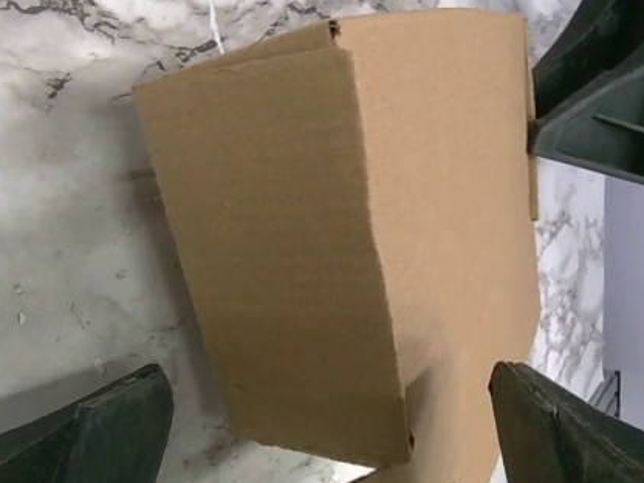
### How much extra depth does point column 513, row 263 have over point column 353, row 420?
3.9 in farther.

### How much extra depth does point column 570, row 284 have over point column 290, row 64?
16.7 in farther.

### Depth to point column 274, row 386, please.
It's roughly 5.8 in from the lens.

### Point column 181, row 231 — depth?
Roughly 5.6 in from the viewpoint.

### Can you tell how far point column 392, row 353 is from the camera?
That's 5.0 in.

### Checking: how far is point column 353, row 420 from point column 392, row 353?
It comes to 0.9 in.

### Measure the straight-line distance from point column 290, row 64 to point column 570, row 284.
About 19.3 in, straight-line.

### Could you tell me how far apart point column 513, row 263 and point column 181, row 231 really are?
That's roughly 5.7 in.

